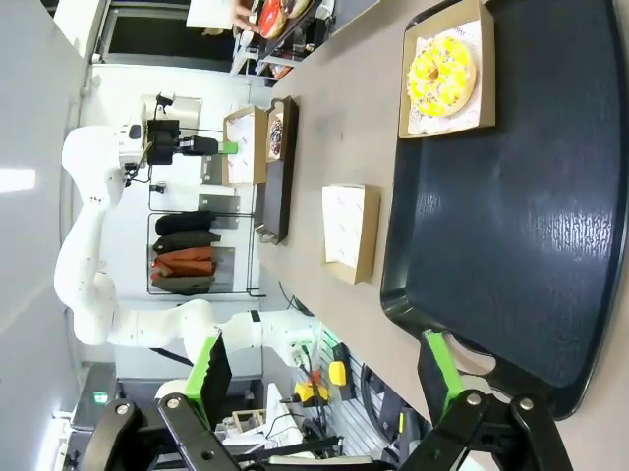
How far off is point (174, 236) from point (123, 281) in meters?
0.962

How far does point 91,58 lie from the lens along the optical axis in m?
3.582

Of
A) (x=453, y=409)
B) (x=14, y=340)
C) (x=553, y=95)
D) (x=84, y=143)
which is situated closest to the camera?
(x=453, y=409)

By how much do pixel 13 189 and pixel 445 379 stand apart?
3.400 meters

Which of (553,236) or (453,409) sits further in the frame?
(553,236)

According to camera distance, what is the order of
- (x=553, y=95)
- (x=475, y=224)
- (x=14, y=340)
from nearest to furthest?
(x=553, y=95), (x=475, y=224), (x=14, y=340)

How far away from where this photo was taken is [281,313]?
1.091 m

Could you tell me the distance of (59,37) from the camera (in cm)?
249.1

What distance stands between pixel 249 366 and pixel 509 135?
4.533m

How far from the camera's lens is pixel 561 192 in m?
0.241

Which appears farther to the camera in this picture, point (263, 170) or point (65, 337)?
point (65, 337)

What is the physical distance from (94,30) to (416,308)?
5.104 metres

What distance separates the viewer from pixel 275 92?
42.29 inches

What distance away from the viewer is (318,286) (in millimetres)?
707

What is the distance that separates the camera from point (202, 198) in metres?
4.219

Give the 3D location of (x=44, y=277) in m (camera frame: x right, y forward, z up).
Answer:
(-2.856, 2.978, -0.352)

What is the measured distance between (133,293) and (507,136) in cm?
452.4

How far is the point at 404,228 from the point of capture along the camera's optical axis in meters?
0.429

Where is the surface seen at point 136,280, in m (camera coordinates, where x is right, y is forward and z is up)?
(-2.227, 4.026, -0.451)

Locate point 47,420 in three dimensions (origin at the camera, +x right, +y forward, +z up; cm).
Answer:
(-277.2, 259.4, -182.9)

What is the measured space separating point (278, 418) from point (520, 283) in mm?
1077

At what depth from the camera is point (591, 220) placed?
0.707 feet

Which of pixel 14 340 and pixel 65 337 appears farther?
pixel 65 337
